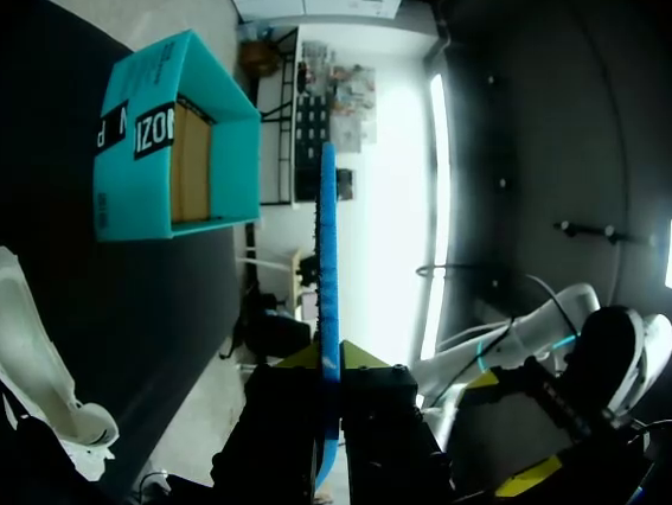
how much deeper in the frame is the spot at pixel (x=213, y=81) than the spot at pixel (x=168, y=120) Close to 0.14 metres.
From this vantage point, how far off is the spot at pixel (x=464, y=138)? Looks like 2.72 metres.
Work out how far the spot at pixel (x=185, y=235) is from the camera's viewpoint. Looks like 0.51 metres.
